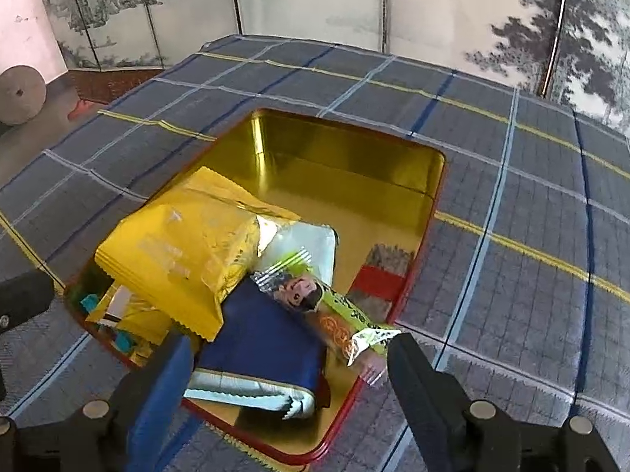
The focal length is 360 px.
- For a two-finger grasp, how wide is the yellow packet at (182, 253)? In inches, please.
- 2.4in
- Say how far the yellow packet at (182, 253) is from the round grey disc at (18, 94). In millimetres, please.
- 2873mm
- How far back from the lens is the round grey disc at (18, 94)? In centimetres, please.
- 197.3cm
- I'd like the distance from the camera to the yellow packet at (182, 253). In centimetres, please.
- 16.6cm
